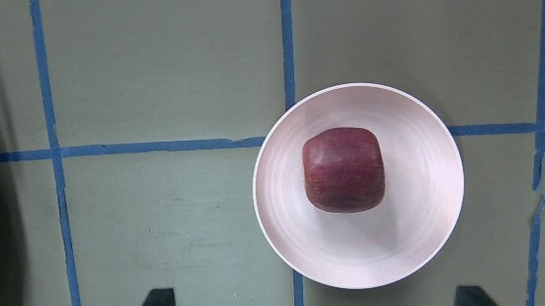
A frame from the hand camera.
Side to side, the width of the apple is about sixty-five millimetres.
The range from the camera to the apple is three hundred seventy-six millimetres.
